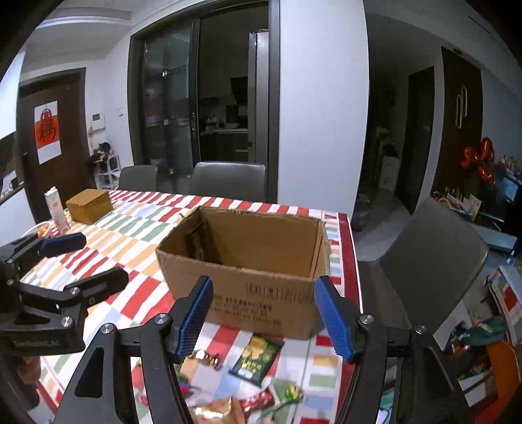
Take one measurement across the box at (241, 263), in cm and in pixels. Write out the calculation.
Physical span ≈ 19.8 cm
Edge pixels: (235, 328), (247, 211)
Span in the image = √((247 - 235)² + (328 - 211)²) = 118 px
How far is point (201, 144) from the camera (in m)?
1.624
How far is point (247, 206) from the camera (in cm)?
70.7
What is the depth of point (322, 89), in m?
1.048
